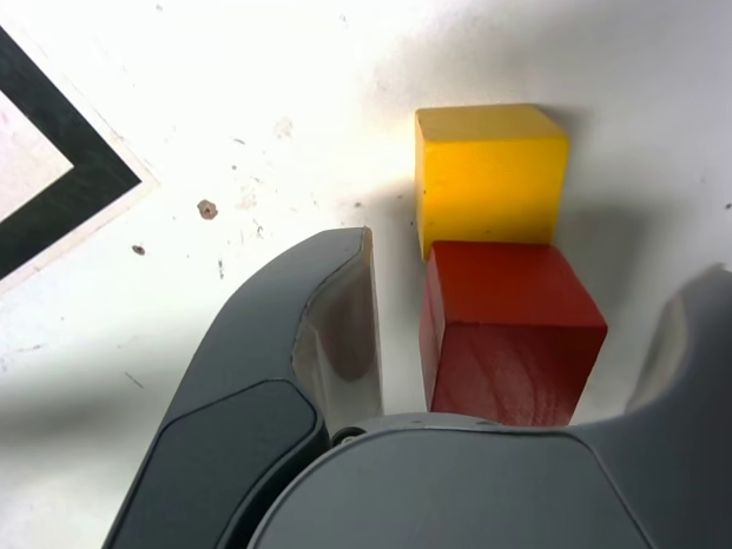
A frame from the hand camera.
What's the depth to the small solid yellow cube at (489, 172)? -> ~132mm
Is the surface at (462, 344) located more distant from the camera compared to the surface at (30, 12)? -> No
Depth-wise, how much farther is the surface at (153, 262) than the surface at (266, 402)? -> ~128mm
